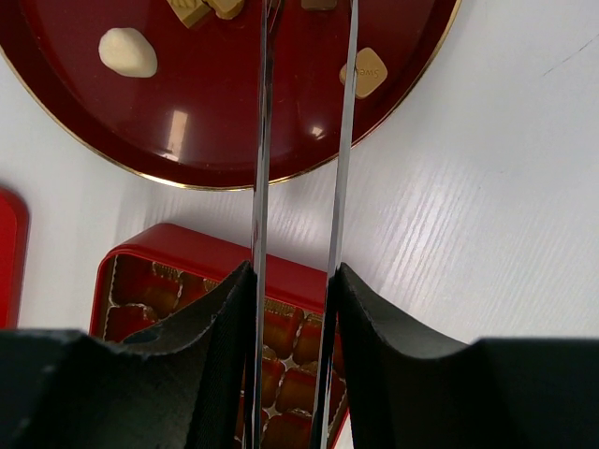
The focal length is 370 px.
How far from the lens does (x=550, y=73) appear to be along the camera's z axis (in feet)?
0.746

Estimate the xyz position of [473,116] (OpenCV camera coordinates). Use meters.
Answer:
(0.113, -0.070, 0.239)

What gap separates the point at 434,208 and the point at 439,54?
100mm

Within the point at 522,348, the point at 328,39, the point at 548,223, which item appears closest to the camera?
the point at 522,348

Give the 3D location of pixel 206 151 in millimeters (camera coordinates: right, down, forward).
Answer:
(-66, -51, 257)

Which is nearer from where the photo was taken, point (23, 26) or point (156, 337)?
point (156, 337)

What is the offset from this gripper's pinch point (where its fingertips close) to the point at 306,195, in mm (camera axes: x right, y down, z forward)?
(7, -39, 114)

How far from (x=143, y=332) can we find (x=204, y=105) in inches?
8.03

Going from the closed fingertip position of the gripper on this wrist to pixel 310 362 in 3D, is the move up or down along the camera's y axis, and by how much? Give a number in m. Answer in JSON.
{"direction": "down", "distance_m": 0.076}

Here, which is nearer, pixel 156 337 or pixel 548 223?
pixel 156 337

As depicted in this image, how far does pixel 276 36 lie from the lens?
234mm

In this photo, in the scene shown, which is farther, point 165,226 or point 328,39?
point 165,226

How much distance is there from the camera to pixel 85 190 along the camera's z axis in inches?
10.97

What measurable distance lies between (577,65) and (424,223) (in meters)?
0.133

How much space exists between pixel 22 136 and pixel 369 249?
10.71 inches

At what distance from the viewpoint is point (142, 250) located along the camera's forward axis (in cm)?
22.7

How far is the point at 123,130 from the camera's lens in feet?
0.848

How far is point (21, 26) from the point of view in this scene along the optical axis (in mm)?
241

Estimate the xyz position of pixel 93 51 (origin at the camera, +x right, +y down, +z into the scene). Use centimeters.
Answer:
(-14.2, -11.7, 24.7)

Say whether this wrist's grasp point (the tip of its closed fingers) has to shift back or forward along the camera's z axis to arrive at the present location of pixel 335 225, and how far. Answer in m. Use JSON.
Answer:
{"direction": "forward", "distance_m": 0.114}

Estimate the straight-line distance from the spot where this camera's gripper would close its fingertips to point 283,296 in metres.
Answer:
0.081

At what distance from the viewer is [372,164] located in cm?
25.3

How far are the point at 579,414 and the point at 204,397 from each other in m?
0.057

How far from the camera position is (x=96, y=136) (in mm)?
249

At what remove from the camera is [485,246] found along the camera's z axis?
26.0 centimetres

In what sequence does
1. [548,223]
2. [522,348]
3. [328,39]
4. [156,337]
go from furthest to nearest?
[548,223]
[328,39]
[156,337]
[522,348]
